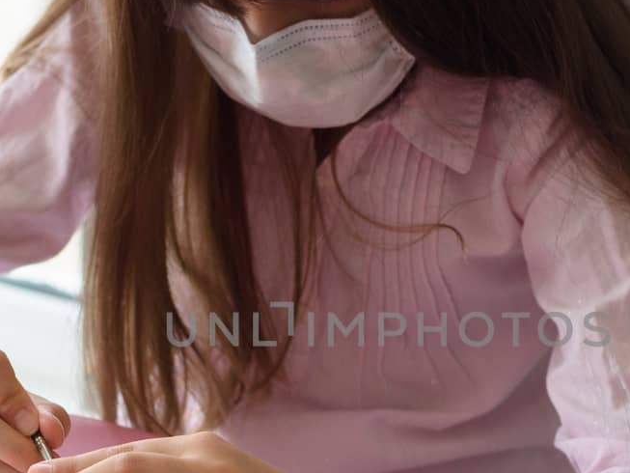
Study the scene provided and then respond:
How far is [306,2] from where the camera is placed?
1.00 metres

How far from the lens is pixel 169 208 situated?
1.13 metres

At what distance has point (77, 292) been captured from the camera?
7.29 ft

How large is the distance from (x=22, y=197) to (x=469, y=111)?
386 millimetres

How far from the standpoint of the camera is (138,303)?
3.76 feet

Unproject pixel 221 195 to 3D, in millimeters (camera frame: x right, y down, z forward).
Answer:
(-71, -31, 1147)

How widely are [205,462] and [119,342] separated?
0.34m

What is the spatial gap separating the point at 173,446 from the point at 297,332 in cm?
33

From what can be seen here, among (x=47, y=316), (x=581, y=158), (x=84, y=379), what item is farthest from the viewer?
(x=47, y=316)

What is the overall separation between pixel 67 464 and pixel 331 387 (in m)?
0.38

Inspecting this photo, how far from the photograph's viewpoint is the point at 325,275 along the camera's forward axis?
118 cm

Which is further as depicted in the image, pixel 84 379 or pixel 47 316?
pixel 47 316

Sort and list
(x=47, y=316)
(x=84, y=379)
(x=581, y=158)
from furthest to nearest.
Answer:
1. (x=47, y=316)
2. (x=84, y=379)
3. (x=581, y=158)

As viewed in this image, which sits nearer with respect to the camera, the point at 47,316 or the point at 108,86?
the point at 108,86

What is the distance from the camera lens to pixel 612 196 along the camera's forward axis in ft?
3.39

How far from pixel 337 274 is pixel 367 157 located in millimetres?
102

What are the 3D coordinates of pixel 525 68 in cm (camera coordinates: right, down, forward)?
(15, -12, 105)

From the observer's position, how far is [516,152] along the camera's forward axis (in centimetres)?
108

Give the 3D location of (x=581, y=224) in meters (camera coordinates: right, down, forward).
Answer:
(0.19, -0.01, 1.04)

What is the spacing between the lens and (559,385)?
1.04 metres

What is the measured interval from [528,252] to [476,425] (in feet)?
0.56

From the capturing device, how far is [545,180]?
1.06 metres
